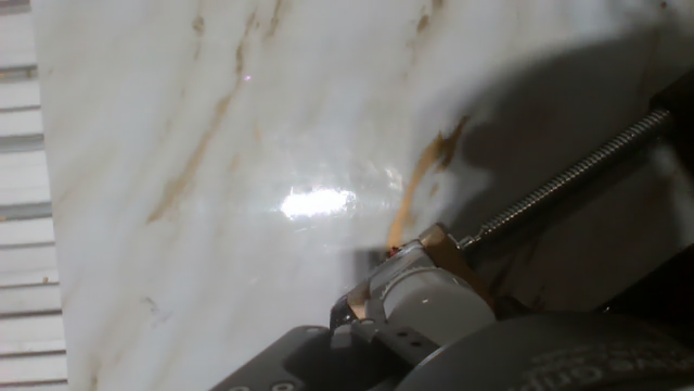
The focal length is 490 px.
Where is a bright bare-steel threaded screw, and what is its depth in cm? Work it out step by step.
Location: (627, 142)
Opposite edges: (467, 250), (670, 114)
Span in the image = √((670 − 467)² + (250 − 114)²) = 244 px
Actual span ≈ 14.4 cm
Depth = focal length × actual span / span in the image = 490 × 14.4 / 244 = 28.9 cm
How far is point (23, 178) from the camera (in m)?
0.319
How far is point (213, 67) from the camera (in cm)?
31.2
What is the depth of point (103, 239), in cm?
31.8
